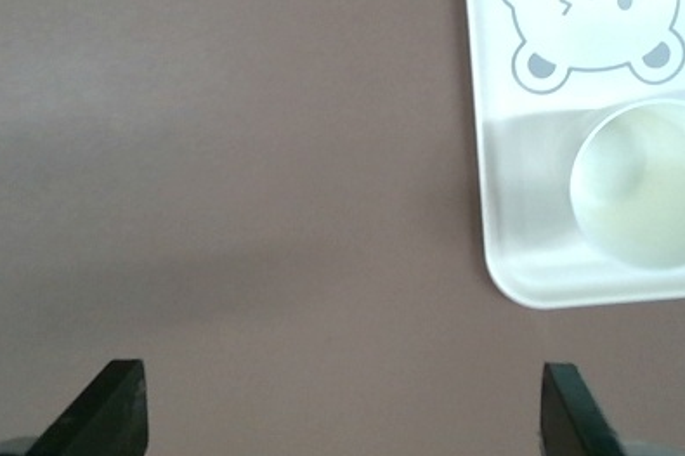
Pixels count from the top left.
If you push the white cup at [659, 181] sideways from its left side, as seen from the camera, does it move away from the gripper or toward the gripper? away from the gripper
Which side of the image, left or right, is farther from the white cup? left
